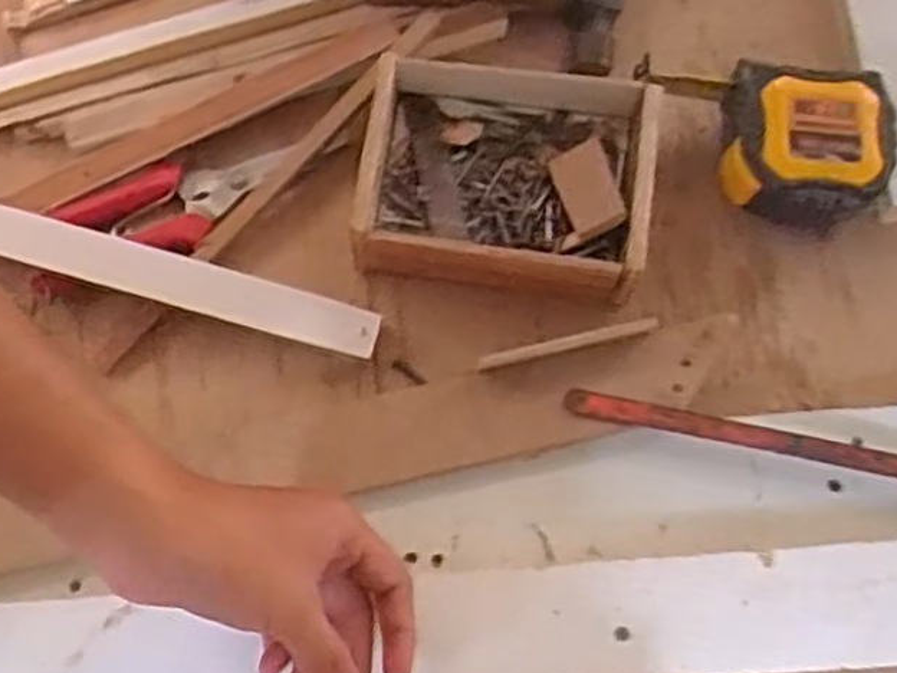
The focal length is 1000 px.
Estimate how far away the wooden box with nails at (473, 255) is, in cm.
52.2
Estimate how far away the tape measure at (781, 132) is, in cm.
52.0
